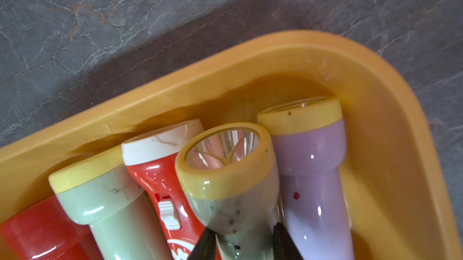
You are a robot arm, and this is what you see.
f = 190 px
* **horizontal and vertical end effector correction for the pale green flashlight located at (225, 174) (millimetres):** left 7, up 41
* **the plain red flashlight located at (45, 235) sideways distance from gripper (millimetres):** left 117
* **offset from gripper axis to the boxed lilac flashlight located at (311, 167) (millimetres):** right 34, up 29
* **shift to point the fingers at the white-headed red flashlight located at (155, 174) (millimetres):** left 47, up 22
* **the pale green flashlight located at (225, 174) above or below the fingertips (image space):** above
